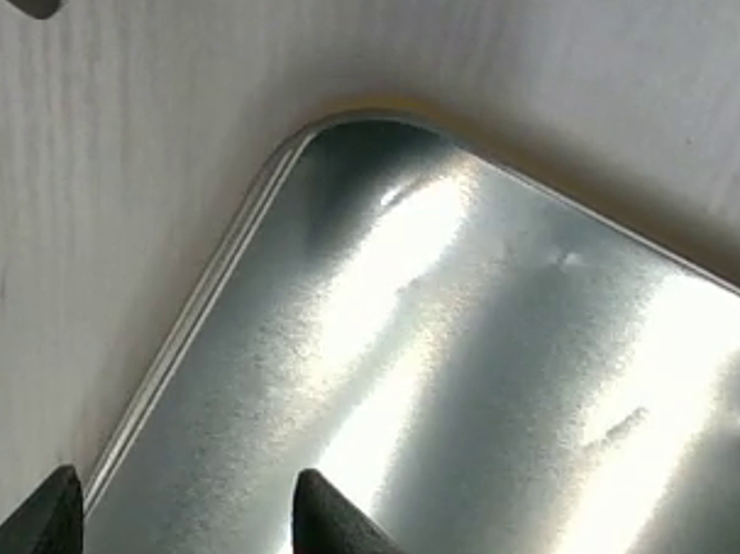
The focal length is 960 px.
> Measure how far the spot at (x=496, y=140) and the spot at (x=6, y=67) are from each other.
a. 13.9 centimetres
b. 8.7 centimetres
b
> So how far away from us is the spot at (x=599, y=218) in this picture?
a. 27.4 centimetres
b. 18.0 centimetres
b
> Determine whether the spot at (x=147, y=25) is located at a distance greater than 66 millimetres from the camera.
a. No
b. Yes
b
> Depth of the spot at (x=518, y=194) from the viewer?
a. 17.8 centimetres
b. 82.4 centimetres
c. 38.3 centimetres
a
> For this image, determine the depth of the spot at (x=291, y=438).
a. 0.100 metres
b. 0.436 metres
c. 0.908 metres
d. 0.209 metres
d
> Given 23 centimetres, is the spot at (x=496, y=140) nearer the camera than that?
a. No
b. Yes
b
